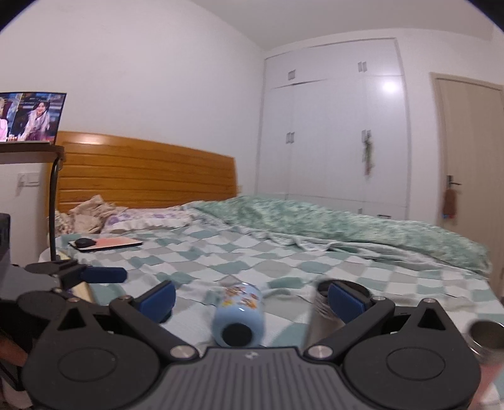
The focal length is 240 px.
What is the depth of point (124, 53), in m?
1.27
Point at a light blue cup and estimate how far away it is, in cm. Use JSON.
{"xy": [238, 319], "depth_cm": 30.8}
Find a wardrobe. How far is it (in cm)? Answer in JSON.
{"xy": [335, 145], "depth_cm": 216.2}
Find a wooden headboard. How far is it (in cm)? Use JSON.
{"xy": [134, 172], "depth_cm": 149.3}
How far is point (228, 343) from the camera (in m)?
0.31
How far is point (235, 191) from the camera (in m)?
2.39
